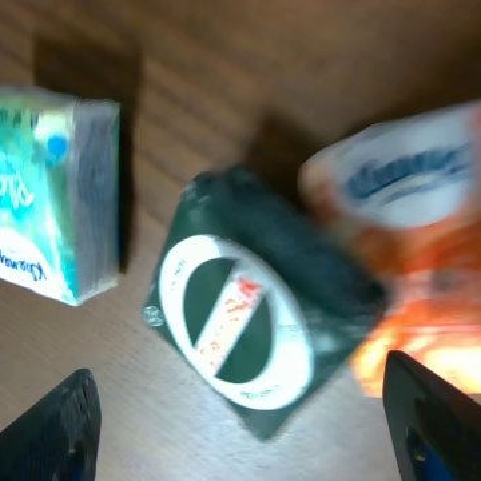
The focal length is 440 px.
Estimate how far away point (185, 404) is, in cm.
19.0
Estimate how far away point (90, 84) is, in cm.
16.7
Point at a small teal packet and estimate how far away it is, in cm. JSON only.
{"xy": [43, 132], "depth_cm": 14.1}
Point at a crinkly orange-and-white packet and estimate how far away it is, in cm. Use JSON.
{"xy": [429, 191], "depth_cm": 10.4}
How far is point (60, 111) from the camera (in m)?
0.141
